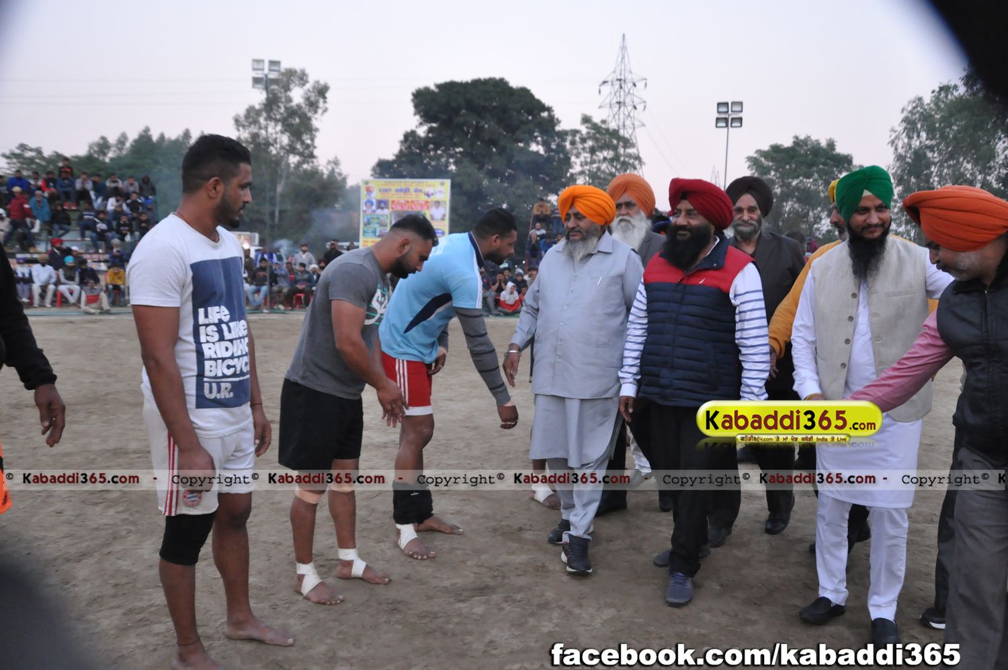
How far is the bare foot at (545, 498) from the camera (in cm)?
523.7
